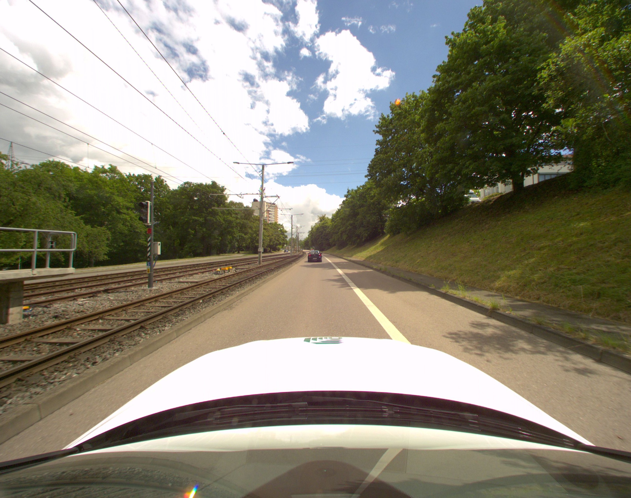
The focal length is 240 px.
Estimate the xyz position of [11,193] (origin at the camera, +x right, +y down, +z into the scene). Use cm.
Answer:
(-2374, -411, 1815)

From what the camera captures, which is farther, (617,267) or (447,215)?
(447,215)

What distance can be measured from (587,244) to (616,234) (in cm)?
56

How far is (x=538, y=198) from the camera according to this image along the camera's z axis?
1331 centimetres

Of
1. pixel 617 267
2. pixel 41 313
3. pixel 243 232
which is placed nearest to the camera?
pixel 617 267

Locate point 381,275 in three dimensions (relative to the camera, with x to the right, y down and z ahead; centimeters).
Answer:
(349, 155, 1345)

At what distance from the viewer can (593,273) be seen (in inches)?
213

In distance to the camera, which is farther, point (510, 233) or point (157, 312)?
point (510, 233)

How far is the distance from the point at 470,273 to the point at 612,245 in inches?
141

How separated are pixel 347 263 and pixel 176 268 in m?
15.8

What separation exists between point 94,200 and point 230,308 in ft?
165

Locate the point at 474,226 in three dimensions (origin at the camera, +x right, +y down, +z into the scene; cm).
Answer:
(988, -132, 1506)

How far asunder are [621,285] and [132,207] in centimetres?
6423

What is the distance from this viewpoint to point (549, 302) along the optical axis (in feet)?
18.0

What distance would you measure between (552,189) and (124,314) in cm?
1984

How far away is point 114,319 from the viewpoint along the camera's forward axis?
5493mm

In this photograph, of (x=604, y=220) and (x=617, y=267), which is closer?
(x=617, y=267)

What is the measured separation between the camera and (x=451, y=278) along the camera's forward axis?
31.9 feet

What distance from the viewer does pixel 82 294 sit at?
28.8 ft

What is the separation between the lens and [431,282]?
9037 millimetres

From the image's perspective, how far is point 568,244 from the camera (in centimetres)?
697

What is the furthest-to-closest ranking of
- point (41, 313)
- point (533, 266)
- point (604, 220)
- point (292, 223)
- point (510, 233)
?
point (292, 223), point (510, 233), point (604, 220), point (533, 266), point (41, 313)

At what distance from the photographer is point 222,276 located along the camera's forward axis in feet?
46.3
